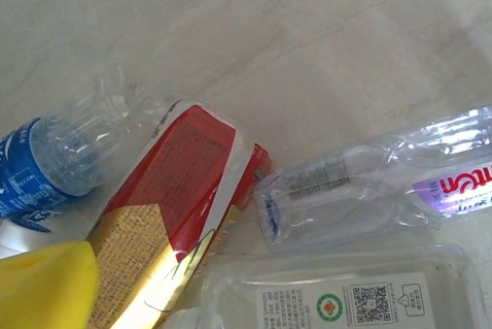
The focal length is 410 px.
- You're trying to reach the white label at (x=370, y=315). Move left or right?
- Pretty sure it's right.
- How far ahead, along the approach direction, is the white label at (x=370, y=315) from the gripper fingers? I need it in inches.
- 2.3 inches forward.
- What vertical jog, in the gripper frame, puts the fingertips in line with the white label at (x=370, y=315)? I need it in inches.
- You'd move 3.9 inches down.
